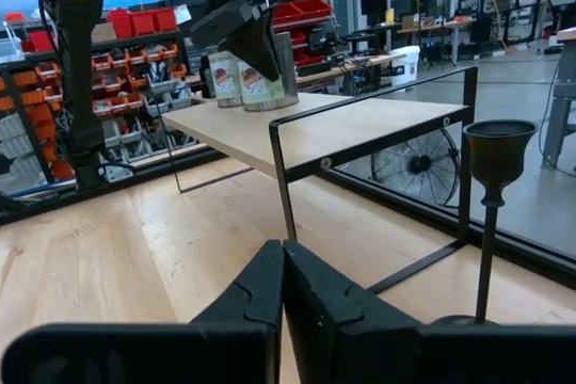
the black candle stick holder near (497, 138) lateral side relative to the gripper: Right
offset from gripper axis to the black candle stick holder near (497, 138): Right 12 cm, then up 2 cm
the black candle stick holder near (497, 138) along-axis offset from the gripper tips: 8 cm
